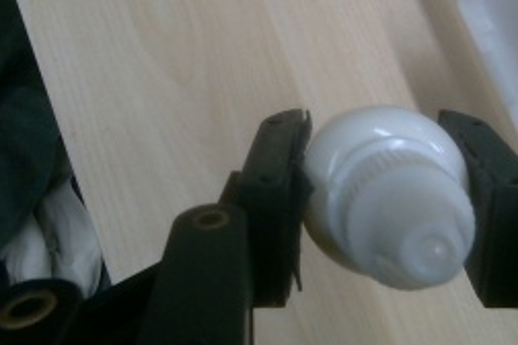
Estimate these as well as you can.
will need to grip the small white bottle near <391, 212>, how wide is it 29 millimetres
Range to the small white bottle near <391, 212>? 71 millimetres
